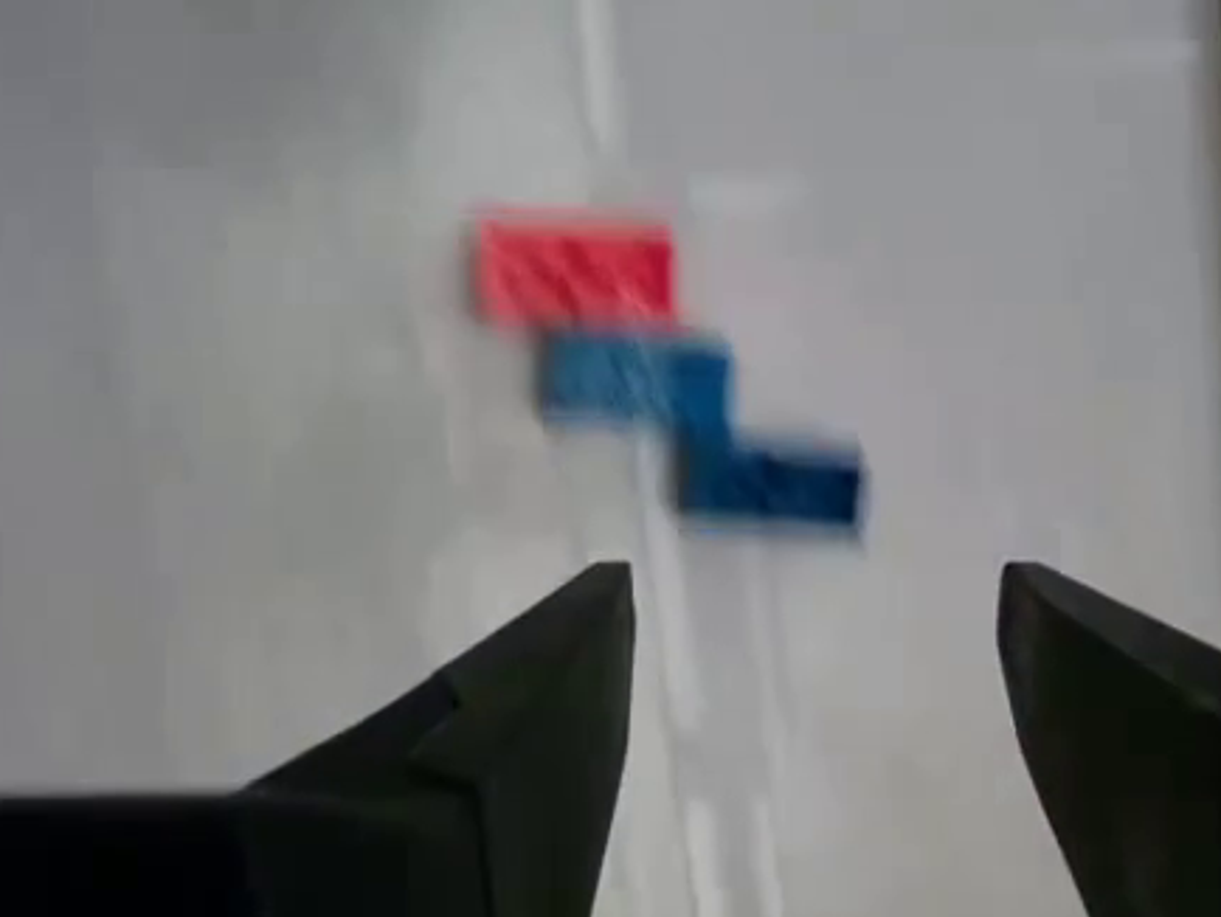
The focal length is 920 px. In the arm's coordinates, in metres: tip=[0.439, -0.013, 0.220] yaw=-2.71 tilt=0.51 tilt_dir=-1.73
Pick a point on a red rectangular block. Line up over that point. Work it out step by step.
Red rectangular block: at (575, 268)
Where the gripper would land: (565, 541)
Gap right in the image: about -0.002 m
Gap up in the image: about 0.089 m
Image right, in the arm's axes = (cos(yaw), sin(yaw)) = (cos(-2.71), sin(-2.71)) = (-0.908, -0.418)
Image up, in the arm's axes = (-sin(yaw), cos(yaw)) = (0.418, -0.908)
Move = gap right * image right + gap up * image up = -0.002 * (-0.908, -0.418) + 0.089 * (0.418, -0.908) = (0.039, -0.080) m
Goal = tip + move = (0.439, -0.013) + (0.039, -0.080) = (0.478, -0.093) m
Distance to move = sqrt(0.039^2 + (-0.080)^2) = 0.089 m
Lined up to begin with (within 0.02 m)? 0.089 >= 0.02, so no
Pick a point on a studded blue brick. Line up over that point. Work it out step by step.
Studded blue brick: at (620, 378)
Where the gripper would land: (565, 541)
Gap right in the image: about 0.014 m
Gap up in the image: about 0.054 m
Image right, in the arm's axes = (cos(yaw), sin(yaw)) = (cos(-2.71), sin(-2.71)) = (-0.908, -0.418)
Image up, in the arm's axes = (-sin(yaw), cos(yaw)) = (0.418, -0.908)
Move = gap right * image right + gap up * image up = 0.014 * (-0.908, -0.418) + 0.054 * (0.418, -0.908) = (0.010, -0.055) m
Goal = tip + move = (0.439, -0.013) + (0.010, -0.055) = (0.449, -0.068) m
Distance to move = sqrt(0.010^2 + (-0.055)^2) = 0.056 m
Lined up to begin with (within 0.02 m)? 0.056 >= 0.02, so no
